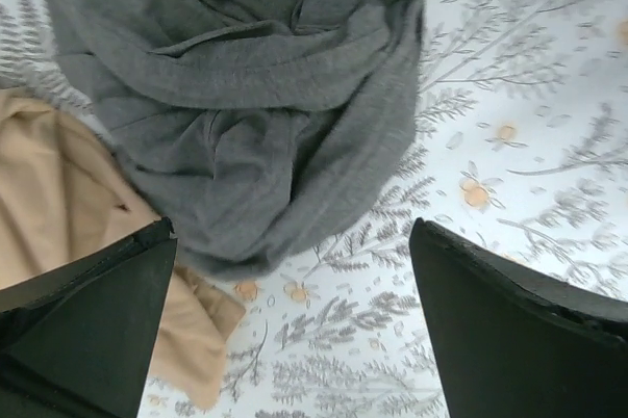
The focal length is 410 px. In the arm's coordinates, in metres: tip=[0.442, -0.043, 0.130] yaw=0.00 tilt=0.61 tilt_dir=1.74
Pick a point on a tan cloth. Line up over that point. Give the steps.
Tan cloth: pixel (48, 200)
Where the gripper would land: (309, 182)
Error right in the image ≈ -0.163 m
Error up in the image ≈ -0.021 m
Image right, in the arm's axes = (cos(yaw), sin(yaw)) = (cos(0.00), sin(0.00)) = (1.000, 0.000)
Image up, in the arm's axes = (-sin(yaw), cos(yaw)) = (0.000, 1.000)
Move = error right · image right + error up · image up = -0.163 · (1.000, 0.000) + (-0.021) · (0.000, 1.000) = (-0.163, -0.021) m
Goal = tip + move = (0.442, -0.043) + (-0.163, -0.021) = (0.279, -0.064) m
Length of the move = √((-0.163)² + (-0.021)²) = 0.164 m
Lined up already (within 0.02 m)? 0.164 ≥ 0.02, so no
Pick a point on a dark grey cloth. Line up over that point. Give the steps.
Dark grey cloth: pixel (243, 57)
Where the gripper would land: (309, 182)
Error right in the image ≈ -0.028 m
Error up in the image ≈ 0.061 m
Image right, in the arm's axes = (cos(yaw), sin(yaw)) = (cos(0.00), sin(0.00)) = (1.000, 0.000)
Image up, in the arm's axes = (-sin(yaw), cos(yaw)) = (0.000, 1.000)
Move = error right · image right + error up · image up = -0.028 · (1.000, 0.000) + 0.061 · (0.000, 1.000) = (-0.028, 0.061) m
Goal = tip + move = (0.442, -0.043) + (-0.028, 0.061) = (0.414, 0.018) m
Length of the move = √((-0.028)² + 0.061²) = 0.067 m
Lined up already (within 0.02 m)? 0.067 ≥ 0.02, so no
